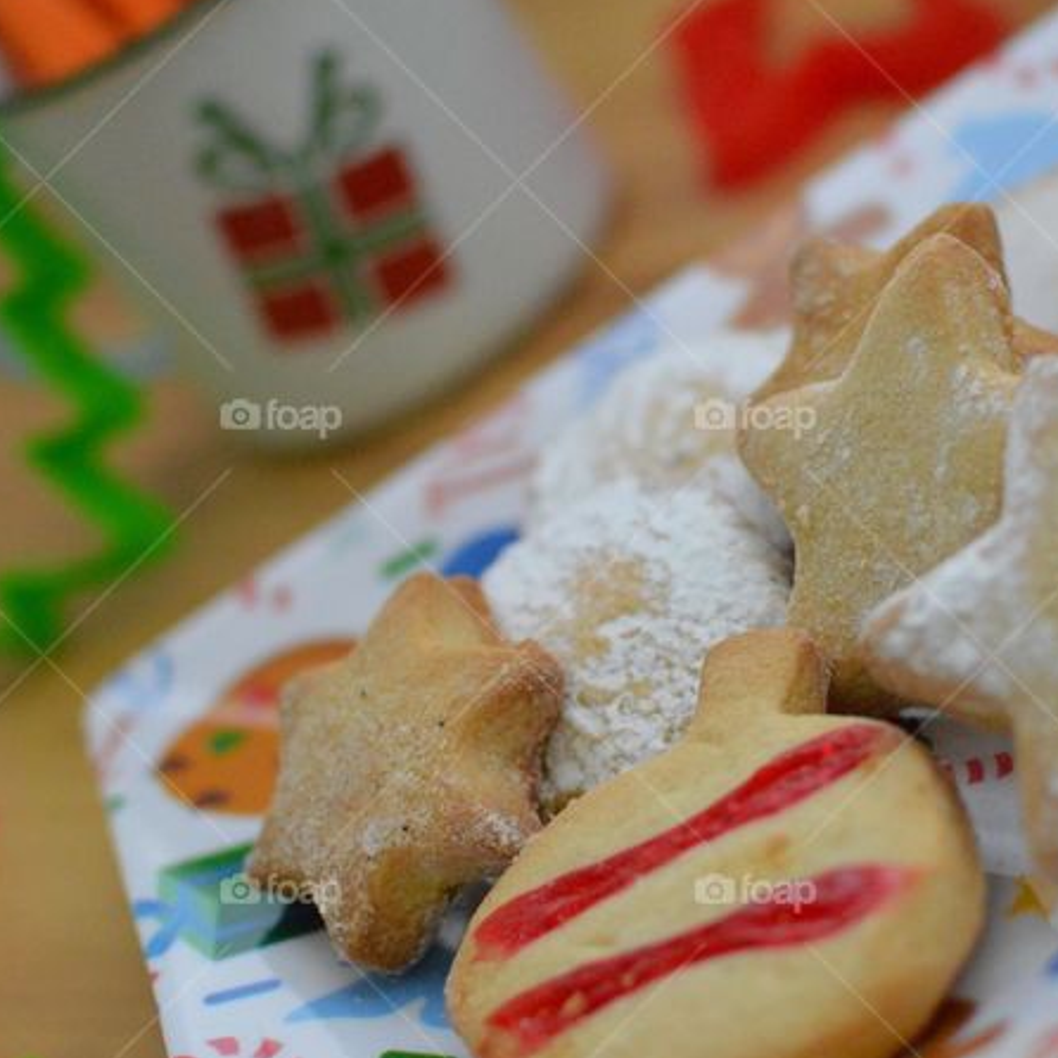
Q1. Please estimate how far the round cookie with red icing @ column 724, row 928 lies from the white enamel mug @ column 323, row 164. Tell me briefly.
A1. Around 0.174 m, point to point.

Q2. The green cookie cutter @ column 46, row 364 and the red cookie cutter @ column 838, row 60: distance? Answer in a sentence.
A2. My estimate is 0.139 m.

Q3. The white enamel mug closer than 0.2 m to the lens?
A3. No.

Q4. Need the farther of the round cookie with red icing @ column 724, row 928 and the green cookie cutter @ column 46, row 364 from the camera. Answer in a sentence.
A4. The green cookie cutter is deeper.

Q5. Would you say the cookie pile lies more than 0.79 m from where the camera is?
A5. No.

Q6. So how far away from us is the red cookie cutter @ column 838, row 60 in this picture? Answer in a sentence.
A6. The red cookie cutter @ column 838, row 60 sits about 0.526 m away.

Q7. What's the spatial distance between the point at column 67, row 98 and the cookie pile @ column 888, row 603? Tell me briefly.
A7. Just about 0.173 m.

